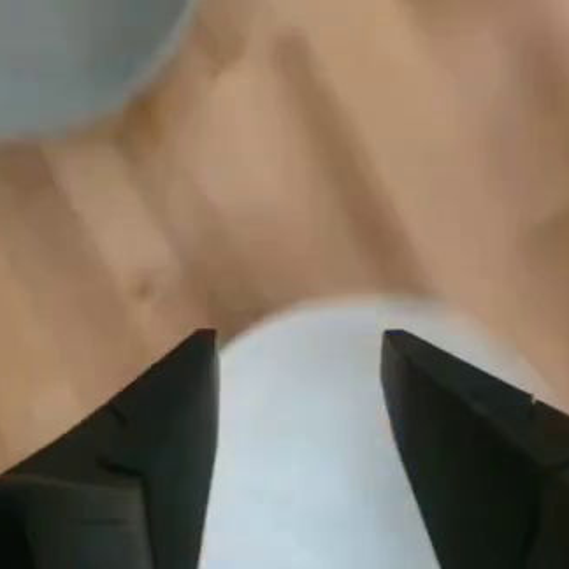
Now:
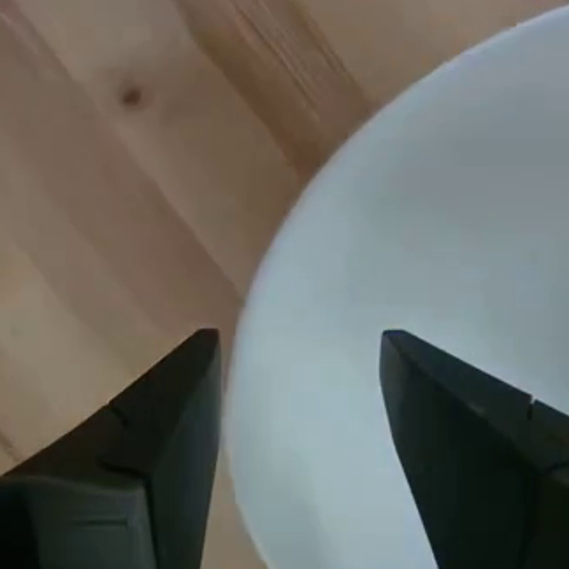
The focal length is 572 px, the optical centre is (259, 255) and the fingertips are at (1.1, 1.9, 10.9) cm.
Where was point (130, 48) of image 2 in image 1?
[147, 264]
